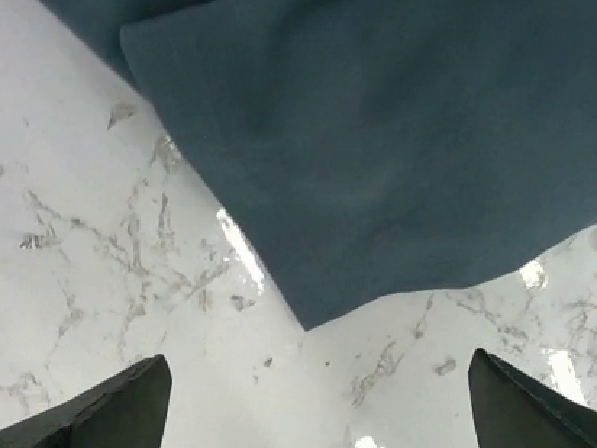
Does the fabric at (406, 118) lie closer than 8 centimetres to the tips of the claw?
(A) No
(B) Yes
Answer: (A)
